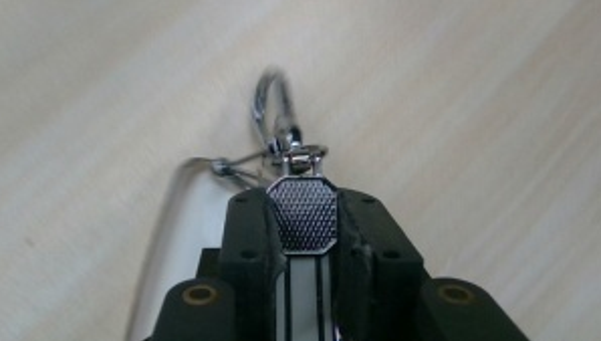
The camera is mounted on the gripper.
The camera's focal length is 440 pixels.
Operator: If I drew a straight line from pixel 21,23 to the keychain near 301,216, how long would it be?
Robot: 5 inches
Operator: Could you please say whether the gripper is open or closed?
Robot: The gripper is closed around the clip between its fingers.
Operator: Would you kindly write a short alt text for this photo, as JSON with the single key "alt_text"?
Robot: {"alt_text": "A black gripper with a silver clip and hook between its fingers, above a pale wood-look surface"}
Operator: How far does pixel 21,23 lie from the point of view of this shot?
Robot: 6 inches
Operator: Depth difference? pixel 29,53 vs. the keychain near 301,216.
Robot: 2 inches
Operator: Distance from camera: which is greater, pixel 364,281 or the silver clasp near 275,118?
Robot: The silver clasp near 275,118
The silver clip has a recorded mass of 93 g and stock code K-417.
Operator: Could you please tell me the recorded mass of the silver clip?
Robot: The silver clip has a recorded mass of 93 g.
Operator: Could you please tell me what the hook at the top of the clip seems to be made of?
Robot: Shiny silver-coloured metal
